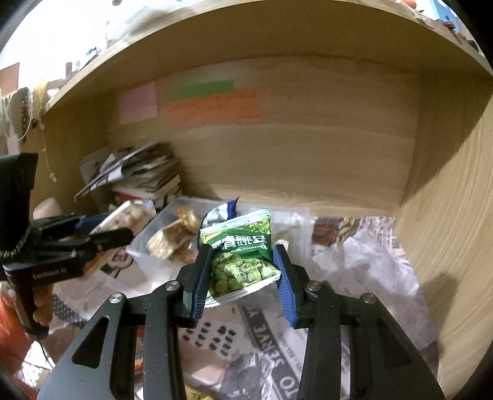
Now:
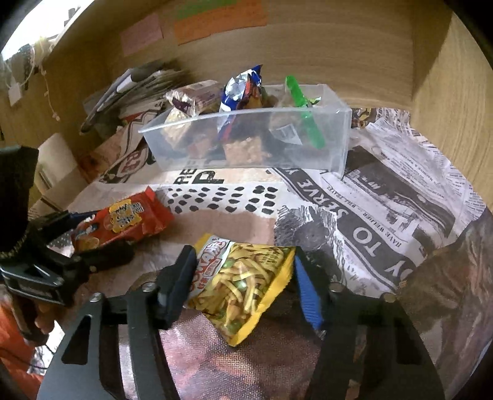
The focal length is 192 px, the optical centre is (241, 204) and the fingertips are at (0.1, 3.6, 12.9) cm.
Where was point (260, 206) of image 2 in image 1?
[219, 347]
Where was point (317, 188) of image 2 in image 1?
[268, 334]
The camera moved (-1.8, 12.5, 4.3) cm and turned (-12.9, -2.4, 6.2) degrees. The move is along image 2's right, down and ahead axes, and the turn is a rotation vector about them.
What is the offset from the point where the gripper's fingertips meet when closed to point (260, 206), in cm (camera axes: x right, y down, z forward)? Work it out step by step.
Same point in image 1: (219, 347)
Lens distortion: too large to triangulate
Depth ≈ 17.0 cm
Right of the camera = (x − centre x) × depth / focal length = (260 − 241) × 17.0 / 192 = 1.7 cm
Down from the camera = (y − centre y) × depth / focal length = (206 − 204) × 17.0 / 192 = 0.2 cm
From the fingertips = (right, down, depth) − fingertips = (1.7, 0.2, 17.0) − (0.1, 3.6, 12.9) = (1.6, -3.4, 4.1) cm
Between the fingers? no
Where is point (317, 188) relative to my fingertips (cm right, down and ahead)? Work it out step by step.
Same point in image 1: (268, 334)
Lens distortion: too large to triangulate
Depth ≈ 18.1 cm
Right of the camera ≈ 7.6 cm
Down from the camera ≈ -1.7 cm
From the fingertips = (right, down, depth) − fingertips = (7.6, -1.7, 18.1) − (0.1, 3.6, 12.9) = (7.5, -5.3, 5.2) cm
Between the fingers? no
